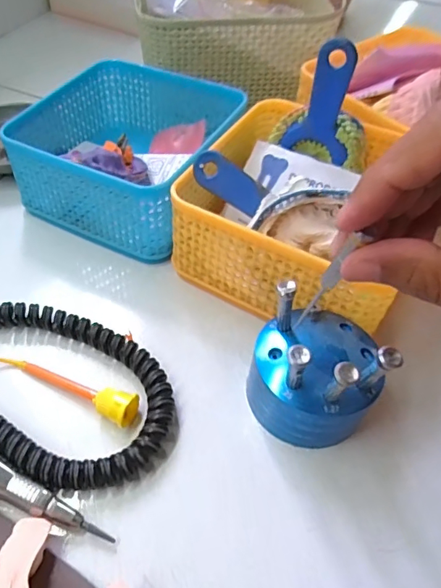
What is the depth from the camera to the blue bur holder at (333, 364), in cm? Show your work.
Opposite edges: (277, 284), (400, 366)
Actual size across the line of sight ≈ 7.1 cm
Size in pixels = √((400 - 277)² + (366 - 284)²) = 148 px
Focal length ≈ 470 px
Depth = focal length × actual size / size in pixels = 470 × 7.1 / 148 = 22.5 cm
